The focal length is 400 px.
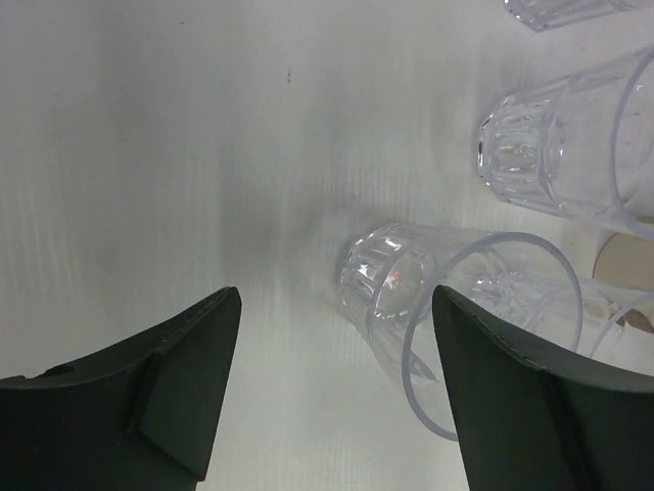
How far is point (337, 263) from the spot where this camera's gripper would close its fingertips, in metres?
0.068

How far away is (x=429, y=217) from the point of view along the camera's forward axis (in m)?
0.230

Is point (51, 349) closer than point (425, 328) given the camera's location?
Yes

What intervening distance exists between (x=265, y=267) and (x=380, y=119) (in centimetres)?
9.8

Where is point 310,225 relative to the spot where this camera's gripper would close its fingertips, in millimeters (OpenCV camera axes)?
(-12, -30, 58)

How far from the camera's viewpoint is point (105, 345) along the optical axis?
0.611ft

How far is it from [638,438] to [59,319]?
0.206m

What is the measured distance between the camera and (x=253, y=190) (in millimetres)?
195

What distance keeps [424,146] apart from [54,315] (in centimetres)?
20.0

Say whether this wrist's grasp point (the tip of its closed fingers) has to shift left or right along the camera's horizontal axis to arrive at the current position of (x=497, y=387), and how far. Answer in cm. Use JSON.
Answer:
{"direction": "right", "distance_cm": 3.6}

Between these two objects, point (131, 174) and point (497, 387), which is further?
point (131, 174)

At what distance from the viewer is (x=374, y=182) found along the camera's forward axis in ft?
0.705

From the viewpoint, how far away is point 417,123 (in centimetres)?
21.6

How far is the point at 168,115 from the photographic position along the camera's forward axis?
0.579ft

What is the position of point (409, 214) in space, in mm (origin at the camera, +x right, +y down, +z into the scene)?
(43, -18, 226)

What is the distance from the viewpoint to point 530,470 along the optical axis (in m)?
0.074

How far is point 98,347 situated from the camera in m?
0.185

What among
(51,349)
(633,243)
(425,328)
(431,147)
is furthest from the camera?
(633,243)

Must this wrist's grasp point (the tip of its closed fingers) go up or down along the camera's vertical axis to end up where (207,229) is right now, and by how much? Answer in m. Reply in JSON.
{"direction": "up", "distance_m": 0.027}

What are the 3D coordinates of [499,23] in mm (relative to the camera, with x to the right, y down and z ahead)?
(94, -125, 221)

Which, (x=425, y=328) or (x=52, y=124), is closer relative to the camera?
(x=52, y=124)

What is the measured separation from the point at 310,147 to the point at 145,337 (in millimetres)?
130

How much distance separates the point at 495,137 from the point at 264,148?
0.423ft

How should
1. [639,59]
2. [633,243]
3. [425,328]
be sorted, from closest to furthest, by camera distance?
[639,59] → [425,328] → [633,243]

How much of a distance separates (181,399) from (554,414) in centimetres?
7.9

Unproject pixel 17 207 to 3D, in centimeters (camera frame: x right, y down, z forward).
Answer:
(-13.1, -1.6, 16.5)

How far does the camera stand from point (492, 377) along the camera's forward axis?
91mm
